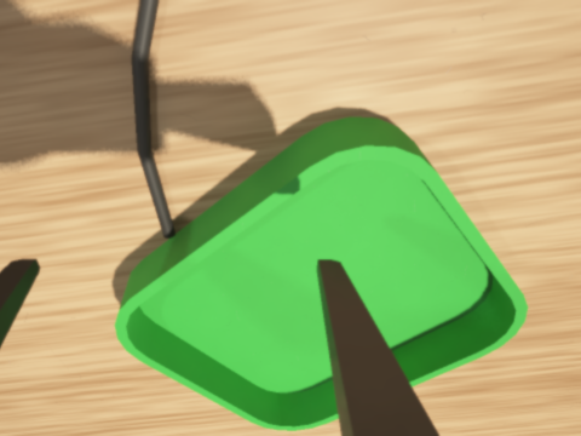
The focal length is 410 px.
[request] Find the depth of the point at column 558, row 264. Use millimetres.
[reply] 215 millimetres
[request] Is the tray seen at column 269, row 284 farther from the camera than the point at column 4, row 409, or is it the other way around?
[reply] The point at column 4, row 409
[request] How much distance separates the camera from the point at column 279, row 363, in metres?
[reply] 0.242 metres
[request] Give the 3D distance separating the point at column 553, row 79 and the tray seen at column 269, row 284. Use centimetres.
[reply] 14.1 centimetres
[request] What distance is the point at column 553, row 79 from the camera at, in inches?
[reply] 6.2 inches
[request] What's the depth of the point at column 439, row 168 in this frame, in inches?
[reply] 6.9 inches
